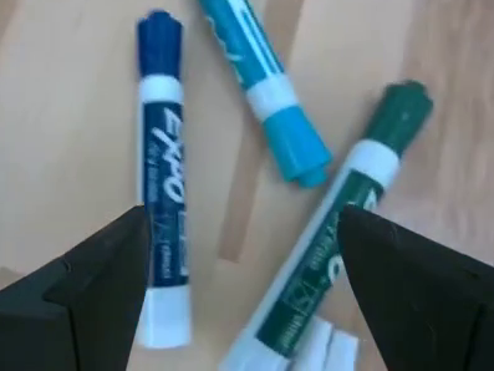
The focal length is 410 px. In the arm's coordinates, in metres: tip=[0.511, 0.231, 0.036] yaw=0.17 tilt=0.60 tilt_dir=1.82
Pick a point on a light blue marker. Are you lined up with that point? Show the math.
Light blue marker: pixel (248, 47)
Where the gripper would land if lowered straight down: (239, 224)
Error right in the picture ≈ 0.004 m
Error up in the picture ≈ 0.063 m
Picture right, in the arm's axes = (cos(yaw), sin(yaw)) = (cos(0.17), sin(0.17)) = (0.986, 0.169)
Picture up, in the arm's axes = (-sin(yaw), cos(yaw)) = (-0.169, 0.986)
Move = error right · picture right + error up · picture up = 0.004 · (0.986, 0.169) + 0.063 · (-0.169, 0.986) = (-0.007, 0.063) m
New position = tip + move = (0.511, 0.231) + (-0.007, 0.063) = (0.504, 0.294) m
Distance to move = √((-0.007)² + 0.063²) = 0.063 m
Lined up (within 0.02 m)? 0.063 ≥ 0.02, so no
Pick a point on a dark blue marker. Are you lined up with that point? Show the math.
Dark blue marker: pixel (157, 159)
Where the gripper would land if lowered straight down: (239, 224)
Error right in the picture ≈ -0.029 m
Error up in the picture ≈ 0.021 m
Picture right, in the arm's axes = (cos(yaw), sin(yaw)) = (cos(0.17), sin(0.17)) = (0.986, 0.169)
Picture up, in the arm's axes = (-sin(yaw), cos(yaw)) = (-0.169, 0.986)
Move = error right · picture right + error up · picture up = -0.029 · (0.986, 0.169) + 0.021 · (-0.169, 0.986) = (-0.032, 0.016) m
New position = tip + move = (0.511, 0.231) + (-0.032, 0.016) = (0.479, 0.247) m
Distance to move = √((-0.032)² + 0.016²) = 0.036 m
Lined up (within 0.02 m)? 0.036 ≥ 0.02, so no
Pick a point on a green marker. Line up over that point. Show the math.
Green marker: pixel (341, 222)
Where the gripper would land if lowered straight down: (239, 224)
Error right in the picture ≈ 0.025 m
Error up in the picture ≈ -0.001 m
Picture right, in the arm's axes = (cos(yaw), sin(yaw)) = (cos(0.17), sin(0.17)) = (0.986, 0.169)
Picture up, in the arm's axes = (-sin(yaw), cos(yaw)) = (-0.169, 0.986)
Move = error right · picture right + error up · picture up = 0.025 · (0.986, 0.169) + (-0.001) · (-0.169, 0.986) = (0.025, 0.003) m
New position = tip + move = (0.511, 0.231) + (0.025, 0.003) = (0.536, 0.234) m
Distance to move = √(0.025² + 0.003²) = 0.025 m
Lined up already (within 0.02 m)? 0.025 ≥ 0.02, so no
